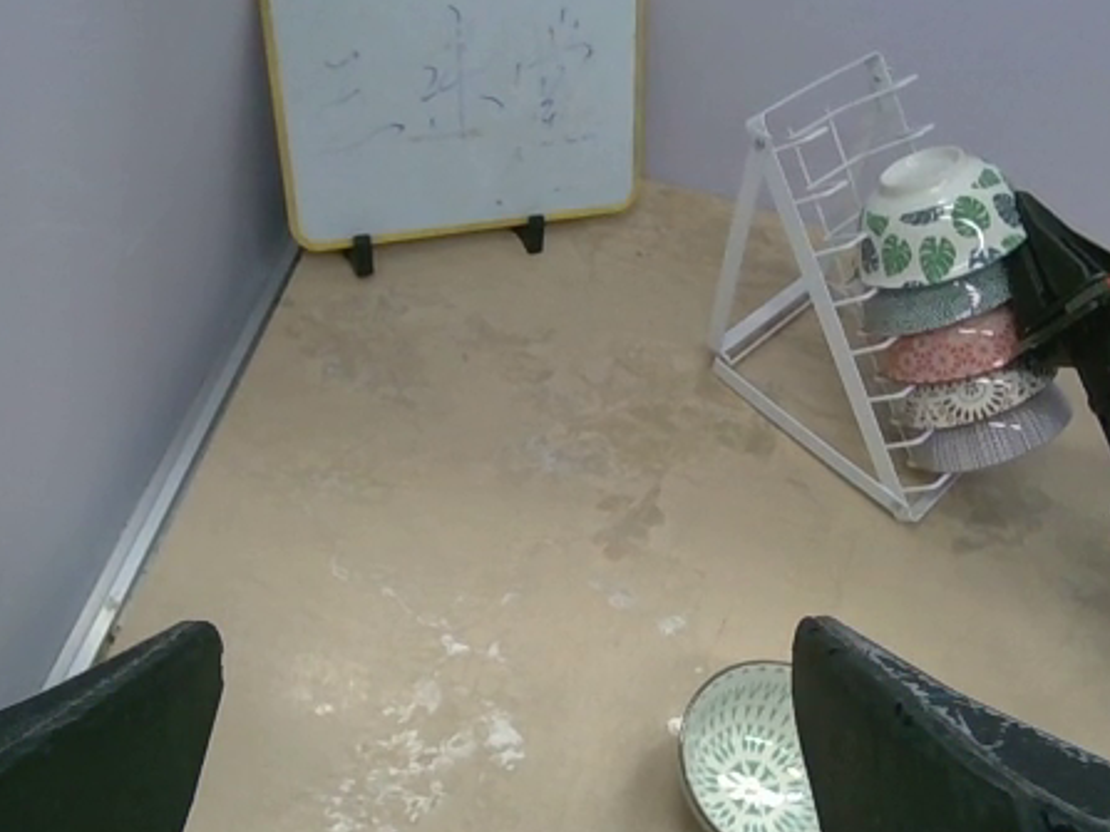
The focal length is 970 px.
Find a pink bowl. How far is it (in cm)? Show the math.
Pixel: (979, 343)
Opposite edges: (886, 374), (1016, 332)
Size in the image = sqrt((1016 - 886)^2 + (374 - 332)^2) = 137 px
Actual size: about 8.7 cm
Distance from the camera = focal length * actual size / size in the image = 970 * 8.7 / 137 = 61.6 cm
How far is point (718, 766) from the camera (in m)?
0.549
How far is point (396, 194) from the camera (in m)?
0.745
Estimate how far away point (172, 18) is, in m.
0.539
